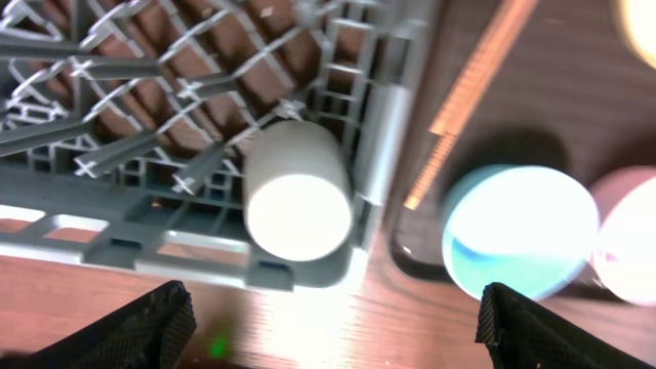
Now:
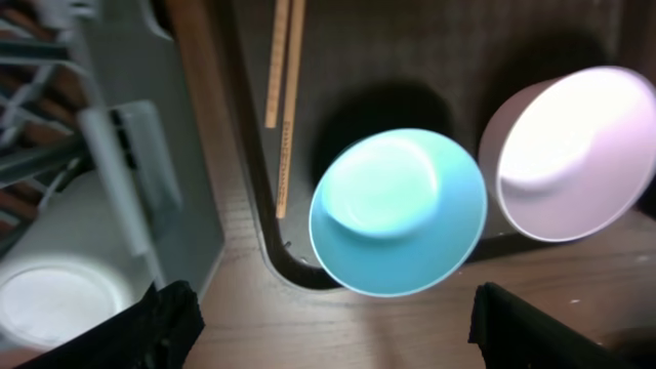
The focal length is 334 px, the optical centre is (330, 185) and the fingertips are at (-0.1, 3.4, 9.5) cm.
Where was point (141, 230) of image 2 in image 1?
[383, 184]
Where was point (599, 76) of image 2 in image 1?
out of view
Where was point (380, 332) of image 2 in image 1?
[434, 330]
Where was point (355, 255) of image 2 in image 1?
[460, 260]
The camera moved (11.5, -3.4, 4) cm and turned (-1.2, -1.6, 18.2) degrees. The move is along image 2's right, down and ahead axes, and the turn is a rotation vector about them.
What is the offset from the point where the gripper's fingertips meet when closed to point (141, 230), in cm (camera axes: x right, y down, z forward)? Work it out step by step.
In image 1: (383, 184)
Lens distortion: small
Corrected for the turn = (383, 184) rotated by (1.2, 1.6, -18.2) degrees = (388, 159)
Shift in x = 388 - 141 = 247 px
Pixels from centre = 388 - 330 = 58 px
Depth = (focal length × move right - pixels from centre × move ahead) / shift = (334 × 11.5 - 58 × 4) / 247 = (3841 - 232) / 247 = 3609 / 247 = 14.6 cm
Right of the camera = (x - centre x) × depth / focal length = (141 - 330) × 14.6 / 334 = -8.3 cm
Down from the camera = (y - centre y) × depth / focal length = (230 - 185) × 14.6 / 334 = 2.0 cm
From the fingertips = (right, down, depth) - fingertips = (-8.3, 2.0, 14.6) - (-0.1, 3.4, 9.5) = (-8.2, -1.4, 5.1) cm
If I closed now, would that point be between the fingertips? no
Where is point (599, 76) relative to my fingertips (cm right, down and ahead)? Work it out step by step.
In image 1: out of view, so can't triangulate
Depth ≈ 20.6 cm
Right of the camera ≈ 16.8 cm
Down from the camera ≈ -6.8 cm
From the fingertips = (right, down, depth) - fingertips = (16.8, -6.8, 20.6) - (-0.1, 3.4, 9.5) = (16.9, -10.2, 11.1) cm
If I closed now, would that point be between the fingertips? no
